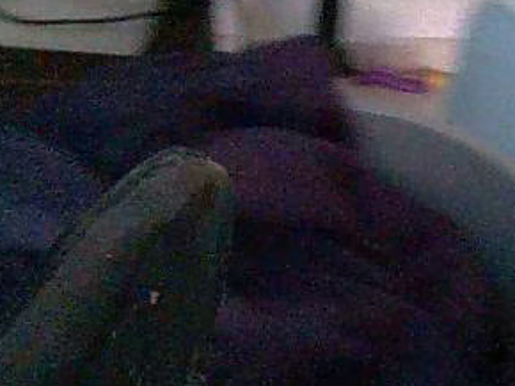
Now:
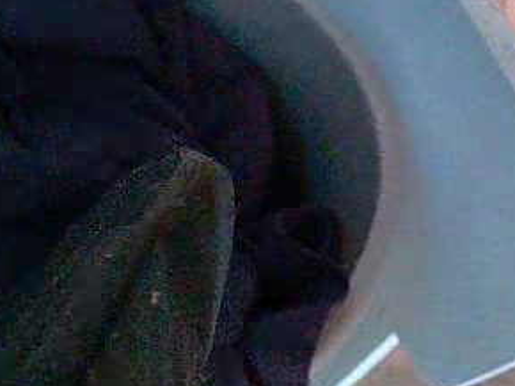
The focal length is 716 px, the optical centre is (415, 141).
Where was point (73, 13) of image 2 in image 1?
[282, 191]
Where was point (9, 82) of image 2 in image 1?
[237, 264]
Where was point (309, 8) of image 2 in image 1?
[487, 153]
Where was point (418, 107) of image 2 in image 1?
out of view
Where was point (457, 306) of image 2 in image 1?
out of view
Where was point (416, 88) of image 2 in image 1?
out of view
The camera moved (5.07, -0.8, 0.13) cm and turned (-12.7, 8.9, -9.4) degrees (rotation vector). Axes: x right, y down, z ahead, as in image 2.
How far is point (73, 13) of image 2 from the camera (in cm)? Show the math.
Same point in image 1: (282, 191)
Lens distortion: small
With the camera's turn undone = (282, 191) rotated by (12.7, -8.9, 9.4) degrees = (167, -3)
Parallax in x = 167 - 73 = 94 px
Pixels from centre = 167 - 415 = -248 px
Depth = (focal length * move right - pixels from centre * move ahead) / parallax = (716 * 5.07 - (-248) * 0.13) / 94 = (3630.12 - (-32.24)) / 94 = 3662.36 / 94 = 39.0 cm
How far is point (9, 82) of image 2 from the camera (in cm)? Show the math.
Same point in image 1: (237, 264)
Lens distortion: small
With the camera's turn undone = (237, 264) rotated by (12.7, -8.9, 9.4) degrees = (110, 65)
Parallax in x = 110 - 9 = 101 px
Pixels from centre = 110 - 415 = -305 px
Depth = (focal length * move right - pixels from centre * move ahead) / parallax = (716 * 5.07 - (-305) * 0.13) / 101 = (3630.12 - (-39.65)) / 101 = 3669.77 / 101 = 36.3 cm
